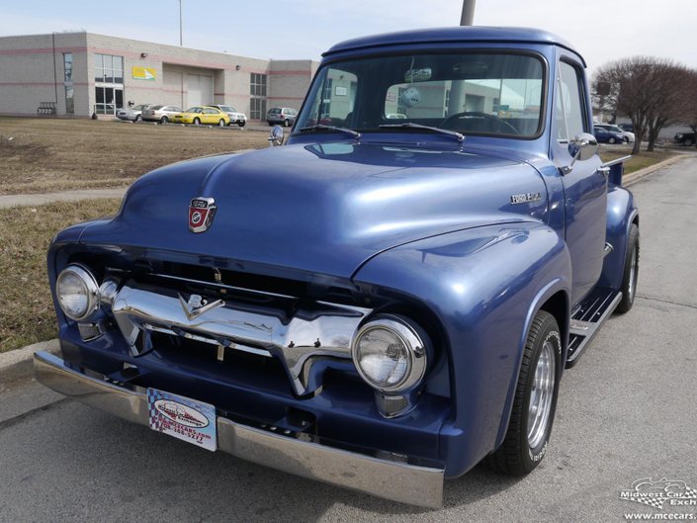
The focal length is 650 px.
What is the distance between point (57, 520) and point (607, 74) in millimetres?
39090

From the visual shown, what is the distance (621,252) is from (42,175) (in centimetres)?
1177

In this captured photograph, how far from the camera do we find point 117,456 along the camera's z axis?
3.08 meters

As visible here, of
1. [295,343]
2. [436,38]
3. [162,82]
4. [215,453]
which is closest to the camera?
[295,343]

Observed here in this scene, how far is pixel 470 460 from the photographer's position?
2205mm

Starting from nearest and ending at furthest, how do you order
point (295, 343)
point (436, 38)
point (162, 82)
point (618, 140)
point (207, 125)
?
1. point (295, 343)
2. point (436, 38)
3. point (618, 140)
4. point (207, 125)
5. point (162, 82)

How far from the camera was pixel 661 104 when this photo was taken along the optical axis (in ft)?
116

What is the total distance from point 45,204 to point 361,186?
715 centimetres

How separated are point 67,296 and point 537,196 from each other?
2234 millimetres

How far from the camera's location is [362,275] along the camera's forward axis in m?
2.15

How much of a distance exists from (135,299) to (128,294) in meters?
0.06

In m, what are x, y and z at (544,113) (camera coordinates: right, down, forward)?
(1.06, -0.80, 3.56)

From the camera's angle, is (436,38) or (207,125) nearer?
(436,38)

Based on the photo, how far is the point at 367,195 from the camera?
2475 millimetres

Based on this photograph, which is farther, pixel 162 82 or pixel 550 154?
pixel 162 82

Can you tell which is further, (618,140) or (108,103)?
(108,103)

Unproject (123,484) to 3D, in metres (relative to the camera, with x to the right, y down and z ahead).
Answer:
(-0.98, 0.97, 2.84)

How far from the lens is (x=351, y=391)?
2293 millimetres

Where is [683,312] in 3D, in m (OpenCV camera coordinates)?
(2.95, 0.45, 5.77)

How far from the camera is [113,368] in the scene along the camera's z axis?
9.07 ft

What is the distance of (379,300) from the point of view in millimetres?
2231

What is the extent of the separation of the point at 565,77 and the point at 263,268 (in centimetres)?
251

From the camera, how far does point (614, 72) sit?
119ft
